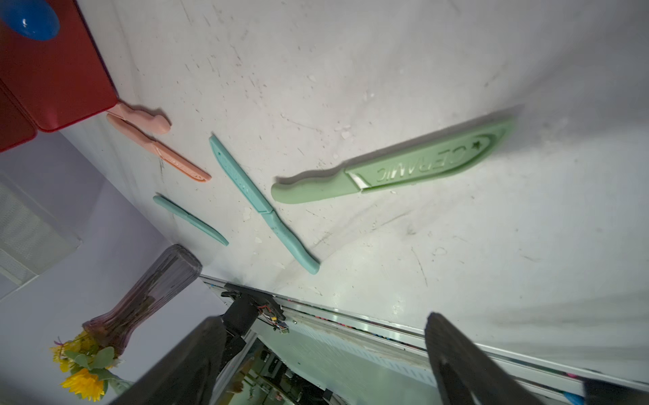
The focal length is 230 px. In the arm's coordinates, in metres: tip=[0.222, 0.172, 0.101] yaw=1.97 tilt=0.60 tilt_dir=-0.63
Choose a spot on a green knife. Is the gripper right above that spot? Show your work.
Green knife: at (386, 171)
Going straight down, the gripper lands at: (390, 194)
Offset right in the image ≈ -0.005 m
Offset up in the image ≈ 0.019 m
Image right, in the arm's axes = (cos(yaw), sin(yaw)) = (cos(1.97), sin(1.97)) = (-0.389, 0.921)
Image up, in the arm's axes = (-sin(yaw), cos(yaw)) = (-0.921, -0.389)
Move = offset right * image right + offset up * image up = -0.005 * (-0.389, 0.921) + 0.019 * (-0.921, -0.389) = (-0.016, -0.012) m
Target = tip + move = (0.222, 0.172) + (-0.016, -0.012) = (0.206, 0.160) m
Distance to move = sqrt((-0.016)^2 + (-0.012)^2) = 0.02000 m
Lined up (within 0.02 m)? 0.02000 >= 0.02, so no
